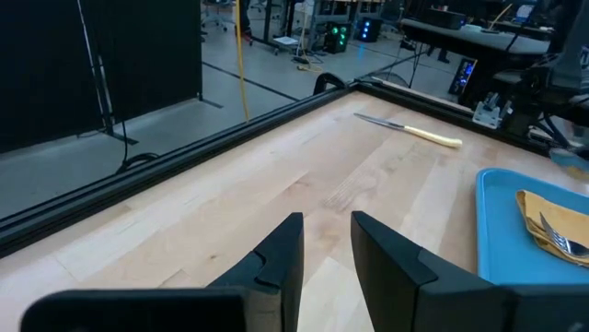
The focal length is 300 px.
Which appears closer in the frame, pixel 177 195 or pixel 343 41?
pixel 177 195

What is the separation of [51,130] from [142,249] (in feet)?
6.209

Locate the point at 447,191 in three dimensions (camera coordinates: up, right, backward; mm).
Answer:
(-33, 224, -442)

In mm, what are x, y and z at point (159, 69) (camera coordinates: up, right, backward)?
(748, -1037, -2235)

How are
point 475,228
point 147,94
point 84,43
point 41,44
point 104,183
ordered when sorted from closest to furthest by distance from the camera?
1. point 104,183
2. point 475,228
3. point 41,44
4. point 84,43
5. point 147,94

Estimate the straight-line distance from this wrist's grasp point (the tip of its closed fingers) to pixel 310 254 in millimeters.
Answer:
207

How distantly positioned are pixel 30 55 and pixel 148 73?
72.7cm

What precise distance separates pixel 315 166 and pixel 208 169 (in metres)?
0.153

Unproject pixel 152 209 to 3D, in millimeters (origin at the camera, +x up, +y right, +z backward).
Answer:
(-44, -157, -321)

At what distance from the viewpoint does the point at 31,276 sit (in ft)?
0.789

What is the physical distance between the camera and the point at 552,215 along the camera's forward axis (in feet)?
1.310

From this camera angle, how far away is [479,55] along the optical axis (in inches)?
39.05

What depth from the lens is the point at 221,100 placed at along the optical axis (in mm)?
2662

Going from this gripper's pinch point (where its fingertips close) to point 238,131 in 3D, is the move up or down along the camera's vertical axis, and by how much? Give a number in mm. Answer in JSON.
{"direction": "up", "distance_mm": 78}

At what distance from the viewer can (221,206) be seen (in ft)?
1.128

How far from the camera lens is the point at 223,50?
3.893m

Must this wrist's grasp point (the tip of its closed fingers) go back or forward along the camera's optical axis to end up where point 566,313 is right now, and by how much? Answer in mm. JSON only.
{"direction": "back", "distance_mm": 74}

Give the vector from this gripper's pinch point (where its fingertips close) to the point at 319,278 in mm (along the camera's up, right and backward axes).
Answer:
(-85, 11, -173)

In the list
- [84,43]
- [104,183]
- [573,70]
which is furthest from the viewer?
[84,43]

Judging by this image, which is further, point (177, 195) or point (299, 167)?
point (299, 167)

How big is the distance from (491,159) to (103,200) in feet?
2.061

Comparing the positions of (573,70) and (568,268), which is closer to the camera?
(568,268)

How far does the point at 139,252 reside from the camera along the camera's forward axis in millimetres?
275

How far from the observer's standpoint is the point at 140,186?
0.344 meters

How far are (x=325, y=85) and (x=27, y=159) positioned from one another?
5.765 ft

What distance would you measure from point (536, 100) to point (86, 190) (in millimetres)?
771

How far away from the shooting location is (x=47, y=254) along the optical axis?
0.849 feet
